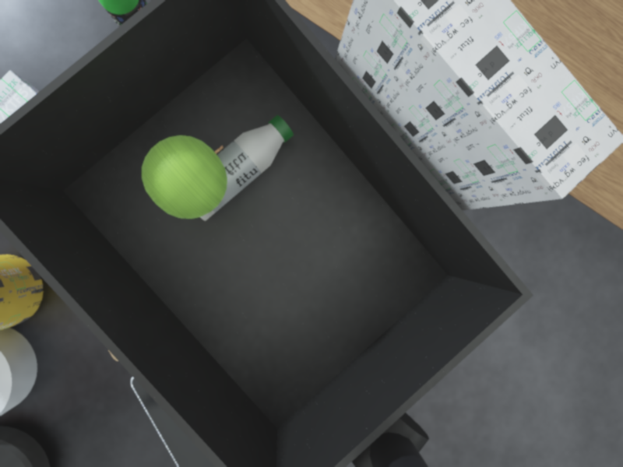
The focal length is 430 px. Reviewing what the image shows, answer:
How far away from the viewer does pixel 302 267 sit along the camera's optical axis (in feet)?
1.73

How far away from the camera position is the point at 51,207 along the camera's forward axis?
1.445ft

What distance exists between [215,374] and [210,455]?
0.440 ft

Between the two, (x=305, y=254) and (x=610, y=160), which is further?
(x=610, y=160)

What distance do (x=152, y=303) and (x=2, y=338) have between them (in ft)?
0.56

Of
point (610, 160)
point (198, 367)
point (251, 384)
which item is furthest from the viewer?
point (610, 160)

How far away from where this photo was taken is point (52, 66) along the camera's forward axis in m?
0.51

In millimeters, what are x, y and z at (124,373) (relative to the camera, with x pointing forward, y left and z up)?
(515, 227, -169)

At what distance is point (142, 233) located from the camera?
0.51 metres

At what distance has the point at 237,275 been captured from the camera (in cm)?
52.0

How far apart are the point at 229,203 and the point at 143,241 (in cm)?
11.2

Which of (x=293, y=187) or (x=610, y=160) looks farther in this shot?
(x=610, y=160)

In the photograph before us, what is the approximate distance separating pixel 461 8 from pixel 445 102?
5.7cm

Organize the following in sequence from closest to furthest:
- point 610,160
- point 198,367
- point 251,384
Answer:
point 198,367
point 251,384
point 610,160

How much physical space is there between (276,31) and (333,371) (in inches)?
15.37

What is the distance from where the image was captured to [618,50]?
4.343ft

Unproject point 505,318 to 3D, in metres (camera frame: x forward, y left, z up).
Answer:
(0.372, -0.170, -0.075)

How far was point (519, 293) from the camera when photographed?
37.8 cm

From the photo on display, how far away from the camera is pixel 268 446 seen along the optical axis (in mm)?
460

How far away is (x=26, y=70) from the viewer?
506 mm

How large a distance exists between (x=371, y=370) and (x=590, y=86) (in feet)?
4.32

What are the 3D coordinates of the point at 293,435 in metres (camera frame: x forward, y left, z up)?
(0.472, 0.019, -0.224)

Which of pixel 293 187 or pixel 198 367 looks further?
pixel 293 187
